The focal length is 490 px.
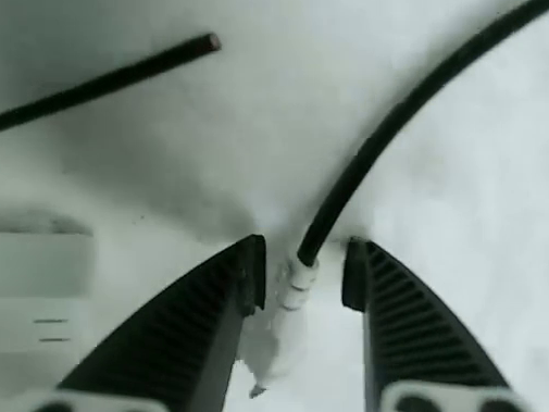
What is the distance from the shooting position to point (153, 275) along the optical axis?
0.473 feet

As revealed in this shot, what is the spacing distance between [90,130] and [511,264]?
0.108 m

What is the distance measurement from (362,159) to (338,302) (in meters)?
0.059

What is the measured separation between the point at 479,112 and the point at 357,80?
2.5 centimetres

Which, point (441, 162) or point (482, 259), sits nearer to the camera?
point (441, 162)

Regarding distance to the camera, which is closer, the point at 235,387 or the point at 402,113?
the point at 402,113

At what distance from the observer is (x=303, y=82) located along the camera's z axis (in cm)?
9.2

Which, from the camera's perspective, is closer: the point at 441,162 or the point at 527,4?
the point at 527,4

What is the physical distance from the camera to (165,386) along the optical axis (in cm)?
8.5

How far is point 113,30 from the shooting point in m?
0.088

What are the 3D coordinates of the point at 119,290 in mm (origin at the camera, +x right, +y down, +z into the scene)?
(-46, 25, 151)

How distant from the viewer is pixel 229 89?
0.312 ft

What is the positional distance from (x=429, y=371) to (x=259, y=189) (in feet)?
0.176

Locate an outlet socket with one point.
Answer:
[5,289]

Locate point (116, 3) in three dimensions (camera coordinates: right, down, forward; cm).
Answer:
(-2.7, -3.5, 8.4)

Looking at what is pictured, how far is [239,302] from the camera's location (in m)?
0.119

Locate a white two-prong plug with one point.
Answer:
(286,324)

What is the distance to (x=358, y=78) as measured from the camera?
0.297 ft

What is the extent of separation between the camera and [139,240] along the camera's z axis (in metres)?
0.133
